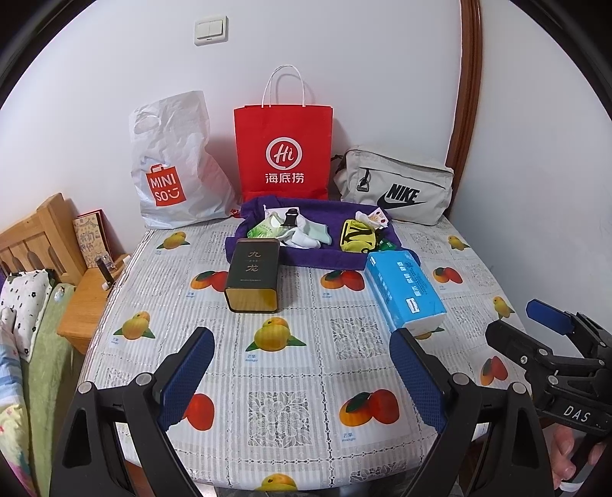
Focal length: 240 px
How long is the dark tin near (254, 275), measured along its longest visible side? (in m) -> approximately 0.130 m
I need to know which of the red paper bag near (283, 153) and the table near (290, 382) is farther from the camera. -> the red paper bag
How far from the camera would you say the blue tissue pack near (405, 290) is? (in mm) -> approximately 344 mm
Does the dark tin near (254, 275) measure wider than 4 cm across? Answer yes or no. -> yes
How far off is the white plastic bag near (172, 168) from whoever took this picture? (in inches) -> approximately 16.1 in
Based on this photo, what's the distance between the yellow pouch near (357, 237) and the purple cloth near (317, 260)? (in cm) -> approximately 11.0 cm
